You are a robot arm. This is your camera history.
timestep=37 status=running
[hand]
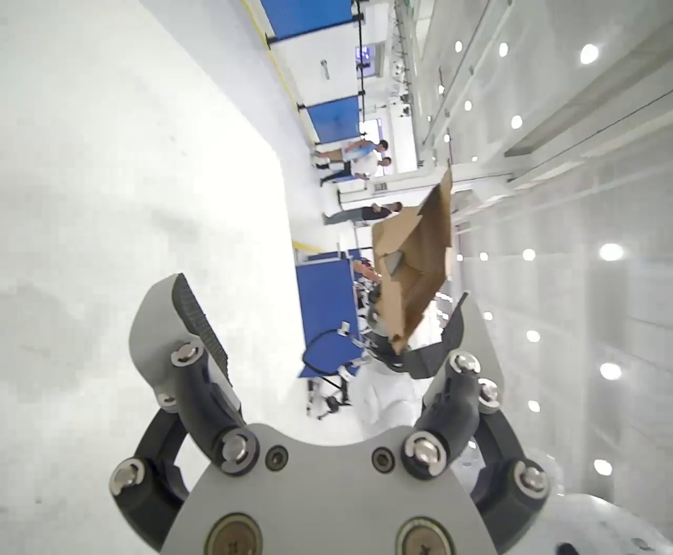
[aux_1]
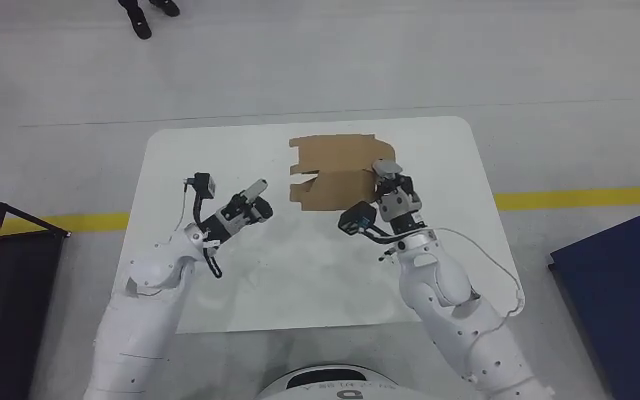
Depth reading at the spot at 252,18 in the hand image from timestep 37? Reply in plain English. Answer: Looks like 250 cm.
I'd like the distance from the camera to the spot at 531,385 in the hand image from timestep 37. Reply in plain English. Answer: The camera is 527 cm from the spot at 531,385 in the hand image from timestep 37.
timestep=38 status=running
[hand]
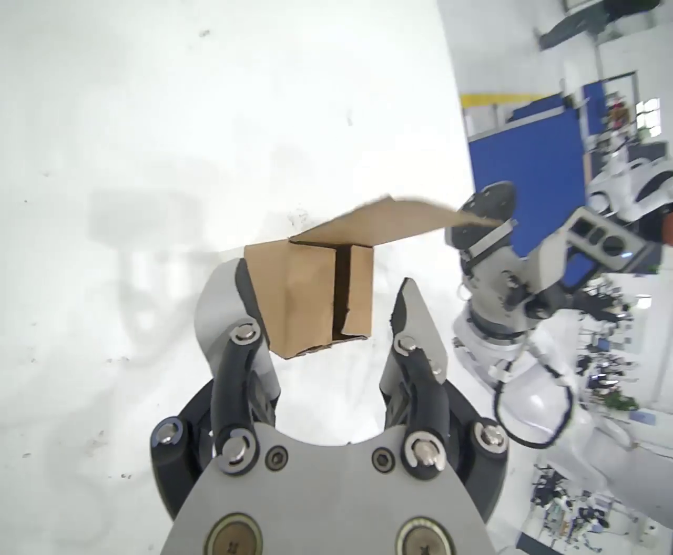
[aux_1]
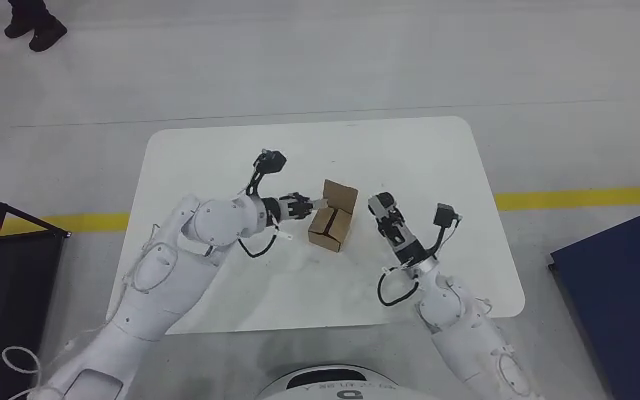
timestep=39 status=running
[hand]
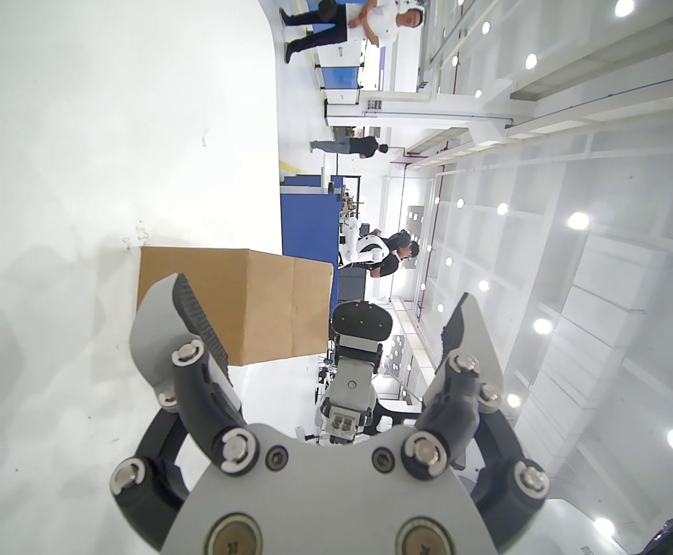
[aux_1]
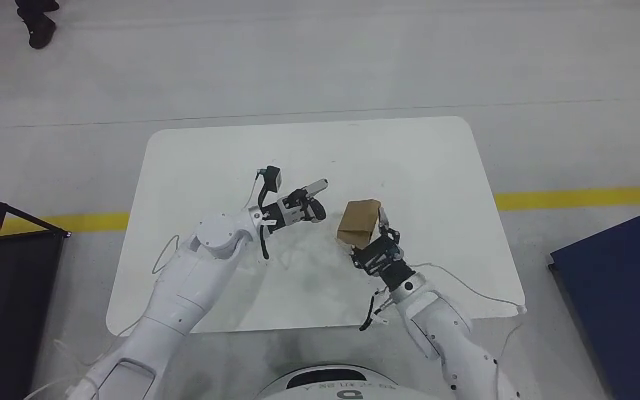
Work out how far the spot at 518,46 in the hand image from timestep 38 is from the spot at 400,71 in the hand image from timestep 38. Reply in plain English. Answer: I get 380 cm.
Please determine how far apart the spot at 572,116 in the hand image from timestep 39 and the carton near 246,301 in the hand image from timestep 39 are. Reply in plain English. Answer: About 540 cm, straight-line.
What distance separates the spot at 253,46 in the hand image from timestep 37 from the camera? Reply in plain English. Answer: That's 247 cm.
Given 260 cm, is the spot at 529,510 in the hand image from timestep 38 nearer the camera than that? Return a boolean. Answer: false
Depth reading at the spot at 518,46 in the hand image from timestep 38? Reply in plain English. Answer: Roughly 252 cm.
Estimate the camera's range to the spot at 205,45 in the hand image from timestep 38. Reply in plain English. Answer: It's 19 cm away.
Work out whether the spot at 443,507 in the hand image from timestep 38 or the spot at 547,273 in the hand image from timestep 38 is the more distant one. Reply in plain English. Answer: I think the spot at 547,273 in the hand image from timestep 38.
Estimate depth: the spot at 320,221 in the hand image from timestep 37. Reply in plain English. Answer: The spot at 320,221 in the hand image from timestep 37 sits about 479 cm away.
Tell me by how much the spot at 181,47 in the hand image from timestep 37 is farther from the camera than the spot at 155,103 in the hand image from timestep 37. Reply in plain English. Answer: The gap is 5 cm.
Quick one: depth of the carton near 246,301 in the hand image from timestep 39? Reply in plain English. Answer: 16 cm, roughly.
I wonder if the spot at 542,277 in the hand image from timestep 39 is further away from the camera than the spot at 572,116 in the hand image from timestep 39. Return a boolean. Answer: true
